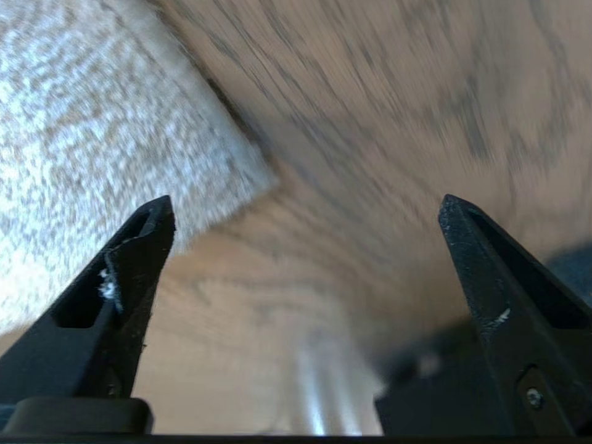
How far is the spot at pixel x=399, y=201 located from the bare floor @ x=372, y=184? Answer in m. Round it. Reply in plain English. My estimate is 0.03 meters.
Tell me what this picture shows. A close view past two gripper fingers of a wood-grain surface with the corner of a light, fuzzy cloth or mat on it.
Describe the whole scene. Two dark gripper fingers reach in from the lower left and lower right over a brown wood-grain surface. A pale, textured piece of cloth or mat covers the upper left, with one corner pointing toward the middle. A blurry dark shape and a bright reflection are visible near the bottom.
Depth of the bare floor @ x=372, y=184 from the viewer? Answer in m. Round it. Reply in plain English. Around 0.22 meters.
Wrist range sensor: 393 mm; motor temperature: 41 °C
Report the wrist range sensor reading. The wrist range sensor reads 393 mm.
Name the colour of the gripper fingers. Black
